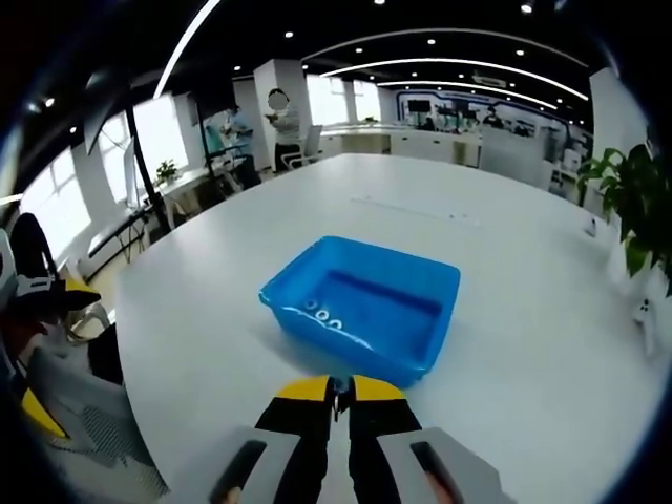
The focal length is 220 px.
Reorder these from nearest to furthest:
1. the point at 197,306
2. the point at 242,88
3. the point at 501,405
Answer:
the point at 501,405
the point at 197,306
the point at 242,88

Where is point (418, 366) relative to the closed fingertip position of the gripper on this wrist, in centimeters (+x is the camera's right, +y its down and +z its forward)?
(5.0, 0.6, 0.8)

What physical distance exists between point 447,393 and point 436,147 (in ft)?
7.95

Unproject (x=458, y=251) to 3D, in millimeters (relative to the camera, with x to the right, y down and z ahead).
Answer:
(185, -25, 309)

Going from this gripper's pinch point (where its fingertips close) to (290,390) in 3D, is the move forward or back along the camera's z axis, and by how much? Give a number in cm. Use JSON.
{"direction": "back", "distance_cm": 4.5}

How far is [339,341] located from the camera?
18.0 centimetres

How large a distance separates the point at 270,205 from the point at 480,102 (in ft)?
18.54

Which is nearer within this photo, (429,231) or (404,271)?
(404,271)

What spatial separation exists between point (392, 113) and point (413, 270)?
256.98 inches

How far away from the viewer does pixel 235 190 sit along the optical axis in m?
1.91

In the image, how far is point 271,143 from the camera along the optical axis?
304.4 cm

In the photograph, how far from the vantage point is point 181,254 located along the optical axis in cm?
41.1

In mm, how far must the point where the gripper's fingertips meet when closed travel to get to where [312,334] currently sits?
81

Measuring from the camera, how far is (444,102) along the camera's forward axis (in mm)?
3940

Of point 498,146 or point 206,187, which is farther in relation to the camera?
point 206,187

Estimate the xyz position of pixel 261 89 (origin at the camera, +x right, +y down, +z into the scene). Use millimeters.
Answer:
(-1145, -2652, 2385)

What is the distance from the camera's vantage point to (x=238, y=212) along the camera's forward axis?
21.53 inches

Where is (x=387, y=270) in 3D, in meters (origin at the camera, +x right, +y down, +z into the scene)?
(0.056, 0.003, 0.248)

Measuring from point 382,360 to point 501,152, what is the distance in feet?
4.83

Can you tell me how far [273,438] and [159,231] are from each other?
7.512 ft

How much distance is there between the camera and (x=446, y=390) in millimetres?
158

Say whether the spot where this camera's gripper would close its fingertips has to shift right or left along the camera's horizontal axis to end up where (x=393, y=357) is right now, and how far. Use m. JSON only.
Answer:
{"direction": "right", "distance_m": 0.035}

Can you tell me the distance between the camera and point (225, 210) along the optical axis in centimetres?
58.4

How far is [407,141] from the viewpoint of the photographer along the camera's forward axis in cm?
208.4

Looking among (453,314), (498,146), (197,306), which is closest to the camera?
(453,314)

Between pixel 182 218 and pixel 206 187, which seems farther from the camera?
pixel 206 187

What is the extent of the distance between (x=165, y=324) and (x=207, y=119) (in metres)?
1.78
